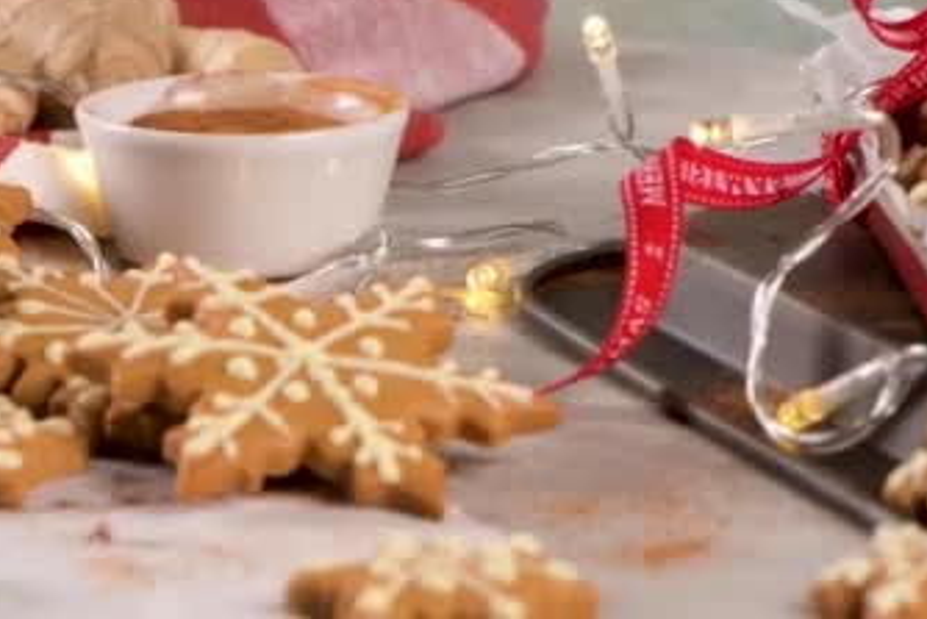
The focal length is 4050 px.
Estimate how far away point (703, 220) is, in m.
0.84
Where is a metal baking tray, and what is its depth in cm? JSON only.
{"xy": [714, 337], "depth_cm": 80.9}
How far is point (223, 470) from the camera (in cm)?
73.3
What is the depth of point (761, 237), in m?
0.83
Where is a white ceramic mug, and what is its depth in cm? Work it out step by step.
Location: (240, 181)
Opposite edges: (98, 173), (387, 192)
Size in pixels = sqrt((387 - 98)**2 + (192 - 173)**2) = 290 px
True size ~ 6.3 cm
Depth = focal length * true size / size in pixels = 4050 * 6.3 / 290 = 88.0 cm
